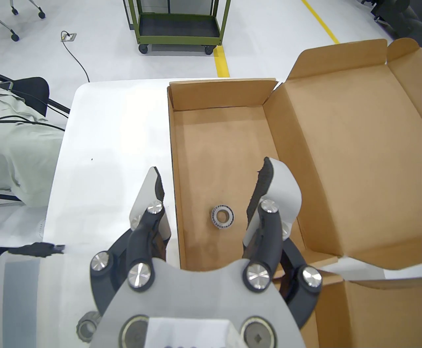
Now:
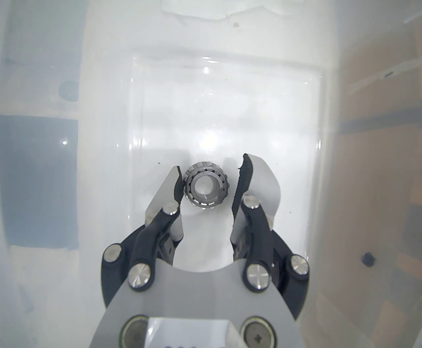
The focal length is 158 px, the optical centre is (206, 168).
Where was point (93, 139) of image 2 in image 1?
[44, 301]
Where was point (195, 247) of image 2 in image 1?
out of view
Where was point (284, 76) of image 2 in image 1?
hidden
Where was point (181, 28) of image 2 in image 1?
[89, 235]
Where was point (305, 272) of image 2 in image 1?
on the gripper
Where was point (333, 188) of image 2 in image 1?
hidden
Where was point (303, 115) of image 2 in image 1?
hidden
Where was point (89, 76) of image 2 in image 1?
[44, 267]
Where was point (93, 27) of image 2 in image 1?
[47, 239]
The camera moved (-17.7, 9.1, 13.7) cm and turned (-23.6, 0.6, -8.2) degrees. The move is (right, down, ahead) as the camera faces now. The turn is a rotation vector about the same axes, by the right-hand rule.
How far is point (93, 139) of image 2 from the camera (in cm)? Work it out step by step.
Match in image 1: (44, 301)
Lens distortion: too large to triangulate
Depth by eye ≈ 12.6 cm
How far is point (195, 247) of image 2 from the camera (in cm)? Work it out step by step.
Match in image 1: out of view, so can't triangulate
Depth by eye ≈ 14.1 cm
